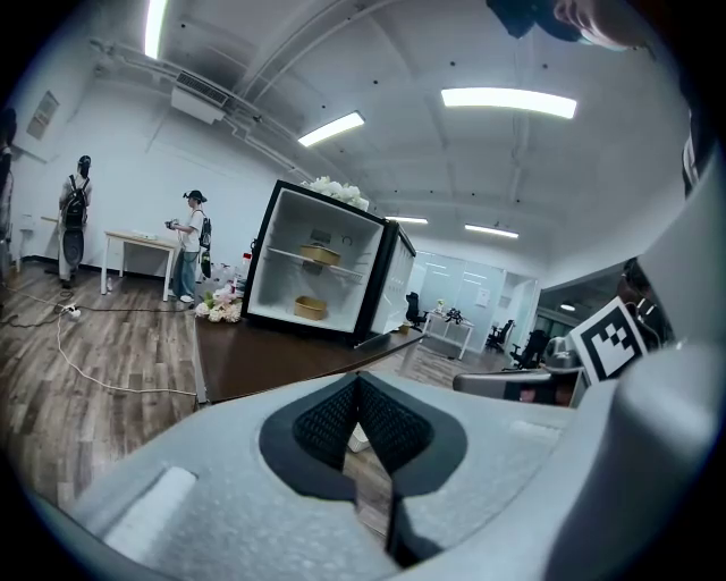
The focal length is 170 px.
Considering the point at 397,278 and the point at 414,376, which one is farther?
the point at 414,376

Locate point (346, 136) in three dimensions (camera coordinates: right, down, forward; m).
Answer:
(-0.278, -3.237, 2.965)

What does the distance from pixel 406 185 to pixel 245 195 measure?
383.5 cm

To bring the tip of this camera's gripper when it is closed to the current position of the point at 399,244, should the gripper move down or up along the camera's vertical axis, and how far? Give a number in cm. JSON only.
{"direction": "up", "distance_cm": 23.3}

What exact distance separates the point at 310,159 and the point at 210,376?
14.345 ft

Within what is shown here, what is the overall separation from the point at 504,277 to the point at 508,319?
1346 millimetres

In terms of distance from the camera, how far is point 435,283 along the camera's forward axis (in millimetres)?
4713

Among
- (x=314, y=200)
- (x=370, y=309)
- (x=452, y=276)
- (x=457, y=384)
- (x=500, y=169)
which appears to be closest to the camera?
(x=457, y=384)

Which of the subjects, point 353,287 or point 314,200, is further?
point 353,287

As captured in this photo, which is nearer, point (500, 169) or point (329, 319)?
point (329, 319)

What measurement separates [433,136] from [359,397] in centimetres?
389.0

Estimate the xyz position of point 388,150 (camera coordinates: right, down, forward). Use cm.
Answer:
(62.4, -296.0, 308.6)

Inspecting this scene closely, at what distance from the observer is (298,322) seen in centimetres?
56.5

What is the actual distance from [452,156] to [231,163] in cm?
423.0

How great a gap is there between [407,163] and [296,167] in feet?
8.011

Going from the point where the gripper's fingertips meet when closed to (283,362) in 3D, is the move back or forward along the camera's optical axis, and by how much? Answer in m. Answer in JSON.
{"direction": "forward", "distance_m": 0.281}

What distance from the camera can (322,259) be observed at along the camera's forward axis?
1.898 feet

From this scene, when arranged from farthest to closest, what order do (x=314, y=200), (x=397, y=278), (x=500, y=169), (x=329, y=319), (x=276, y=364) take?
(x=500, y=169) → (x=397, y=278) → (x=329, y=319) → (x=314, y=200) → (x=276, y=364)

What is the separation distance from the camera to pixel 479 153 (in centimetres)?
231.4

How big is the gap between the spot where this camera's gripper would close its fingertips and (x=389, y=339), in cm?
77.0

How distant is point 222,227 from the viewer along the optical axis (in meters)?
2.614

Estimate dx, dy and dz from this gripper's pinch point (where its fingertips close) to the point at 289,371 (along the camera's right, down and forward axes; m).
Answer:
(-0.172, 0.145, 0.254)

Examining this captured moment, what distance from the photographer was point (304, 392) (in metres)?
0.080

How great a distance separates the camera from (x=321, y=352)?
512 mm

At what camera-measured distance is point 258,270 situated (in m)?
0.501

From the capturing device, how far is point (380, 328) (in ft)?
2.044

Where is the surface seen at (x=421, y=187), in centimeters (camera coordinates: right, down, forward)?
(161.7, -261.5, 397.1)
